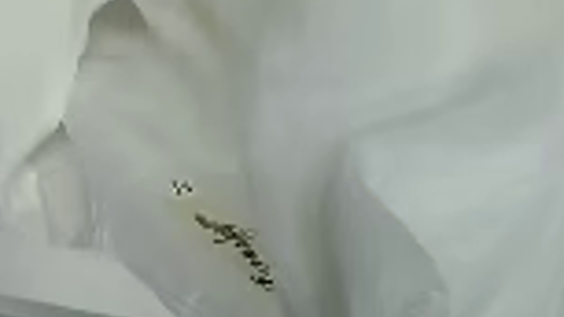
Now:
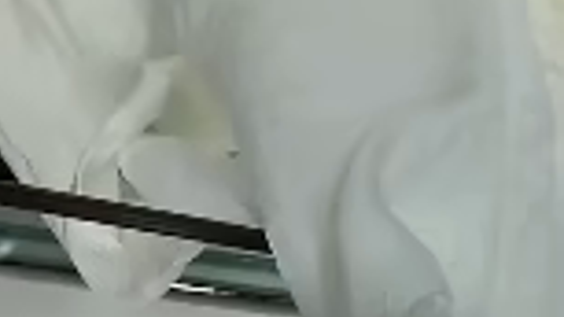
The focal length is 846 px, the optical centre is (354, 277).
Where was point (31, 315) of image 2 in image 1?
out of view
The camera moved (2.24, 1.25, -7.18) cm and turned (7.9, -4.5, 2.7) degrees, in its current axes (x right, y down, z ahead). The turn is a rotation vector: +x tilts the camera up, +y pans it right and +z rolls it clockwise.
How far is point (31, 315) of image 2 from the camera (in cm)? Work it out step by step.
In image 1: out of view, so can't triangulate
Depth by eye ≈ 48.9 cm
